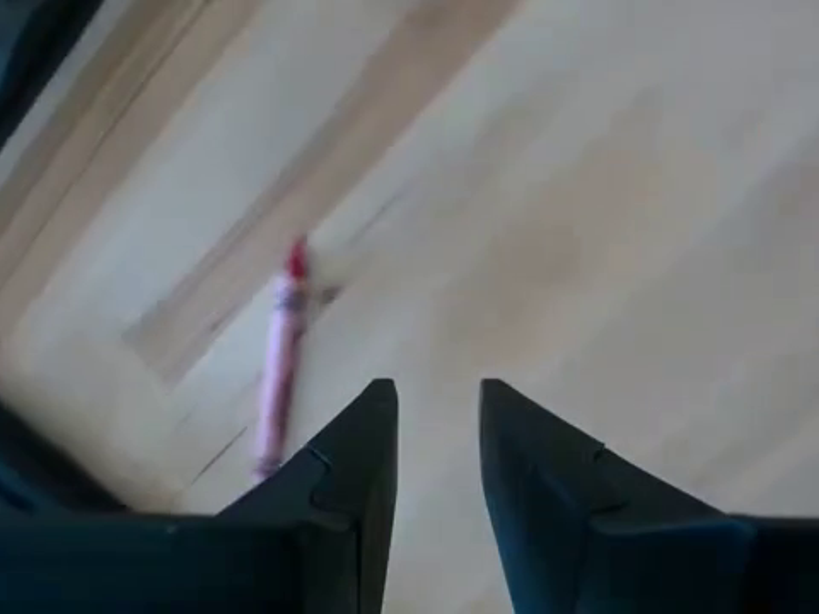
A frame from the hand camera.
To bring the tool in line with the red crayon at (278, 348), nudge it left.
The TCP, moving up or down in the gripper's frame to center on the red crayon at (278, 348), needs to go 2.1 cm down.
